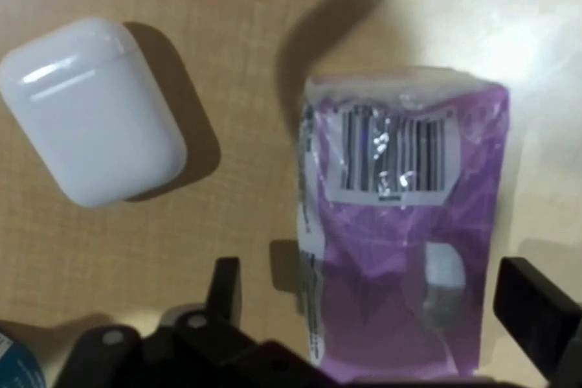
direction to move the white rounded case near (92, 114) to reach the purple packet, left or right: right
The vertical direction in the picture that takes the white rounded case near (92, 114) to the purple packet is down.
